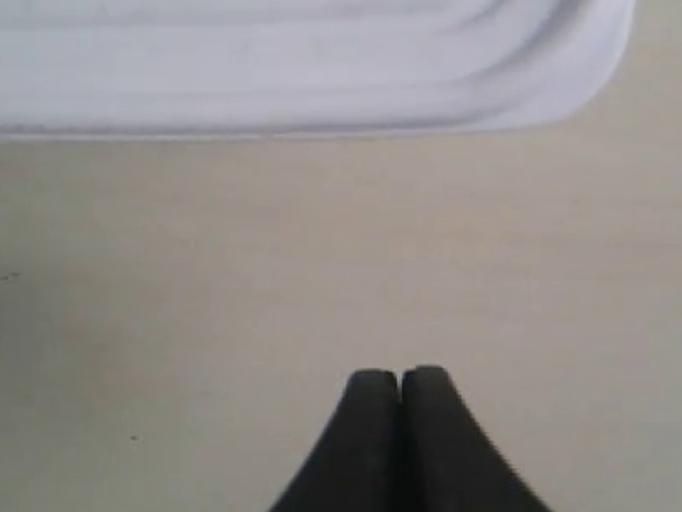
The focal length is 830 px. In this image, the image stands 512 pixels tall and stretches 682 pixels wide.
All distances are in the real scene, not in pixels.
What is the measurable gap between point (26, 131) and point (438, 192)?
0.276 ft

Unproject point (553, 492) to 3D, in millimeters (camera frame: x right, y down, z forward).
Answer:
(46, 51, 182)

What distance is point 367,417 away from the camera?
0.334 ft

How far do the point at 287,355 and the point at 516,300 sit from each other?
52mm

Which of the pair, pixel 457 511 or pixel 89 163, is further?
pixel 89 163

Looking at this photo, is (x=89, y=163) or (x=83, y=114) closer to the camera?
(x=83, y=114)

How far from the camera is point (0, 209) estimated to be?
193mm

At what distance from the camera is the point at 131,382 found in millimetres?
196

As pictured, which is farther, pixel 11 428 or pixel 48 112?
pixel 11 428

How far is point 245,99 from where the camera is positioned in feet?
0.35

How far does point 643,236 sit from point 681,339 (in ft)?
0.07

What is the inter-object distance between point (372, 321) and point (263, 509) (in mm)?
52

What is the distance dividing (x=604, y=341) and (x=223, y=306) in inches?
3.24

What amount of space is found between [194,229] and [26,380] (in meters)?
0.06

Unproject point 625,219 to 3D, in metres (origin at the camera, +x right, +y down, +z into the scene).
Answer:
(0.057, -0.007, 0.166)

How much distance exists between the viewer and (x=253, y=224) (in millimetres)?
182

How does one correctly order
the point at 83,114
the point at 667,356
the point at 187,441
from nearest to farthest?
the point at 83,114
the point at 667,356
the point at 187,441

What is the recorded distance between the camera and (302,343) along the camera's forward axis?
18.6 centimetres

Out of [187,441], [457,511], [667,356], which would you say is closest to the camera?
[457,511]

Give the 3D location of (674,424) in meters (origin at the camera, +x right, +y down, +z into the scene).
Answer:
(0.069, 0.035, 0.174)

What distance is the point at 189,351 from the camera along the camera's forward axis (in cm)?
19.1

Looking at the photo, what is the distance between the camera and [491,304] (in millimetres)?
175

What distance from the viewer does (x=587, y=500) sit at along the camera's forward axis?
0.595ft
